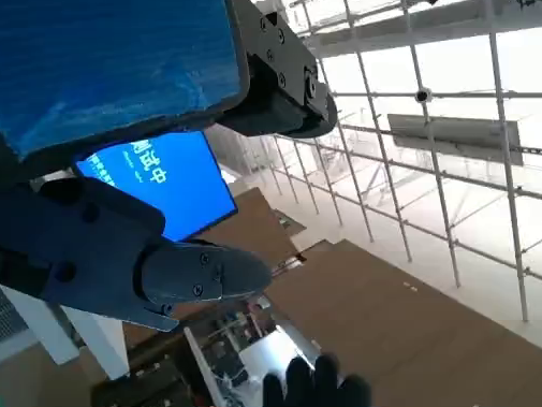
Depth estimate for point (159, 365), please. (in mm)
about 2971 mm
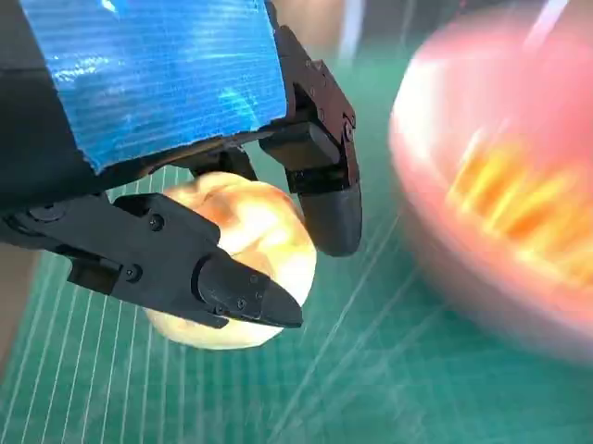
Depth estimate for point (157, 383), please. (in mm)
about 201 mm
